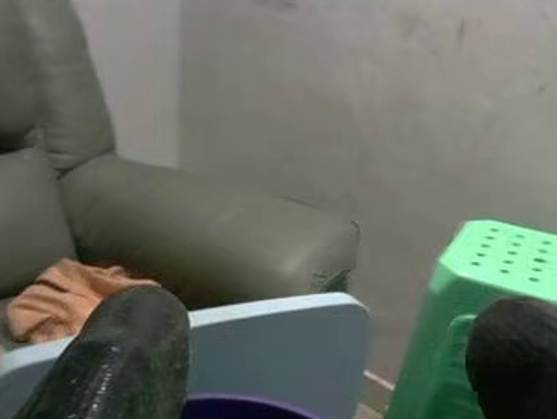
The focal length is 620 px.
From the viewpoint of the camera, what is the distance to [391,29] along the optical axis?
122.8 cm

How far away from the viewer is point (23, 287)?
3.335 ft

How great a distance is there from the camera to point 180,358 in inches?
3.76

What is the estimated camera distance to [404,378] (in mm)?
915

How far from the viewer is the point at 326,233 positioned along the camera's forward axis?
3.119 feet

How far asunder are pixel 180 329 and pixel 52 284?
934mm

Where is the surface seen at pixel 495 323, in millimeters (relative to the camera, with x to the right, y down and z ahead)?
(34, 18, 96)

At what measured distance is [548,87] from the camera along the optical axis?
1.054 m

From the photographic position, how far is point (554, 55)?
1039mm

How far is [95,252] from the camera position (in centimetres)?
107.1

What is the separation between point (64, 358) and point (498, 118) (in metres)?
1.138

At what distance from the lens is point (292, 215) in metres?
0.997

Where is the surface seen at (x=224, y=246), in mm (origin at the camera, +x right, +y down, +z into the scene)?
(-82, 56, 941)

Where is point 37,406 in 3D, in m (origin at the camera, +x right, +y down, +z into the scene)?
(-0.026, 0.021, 0.066)
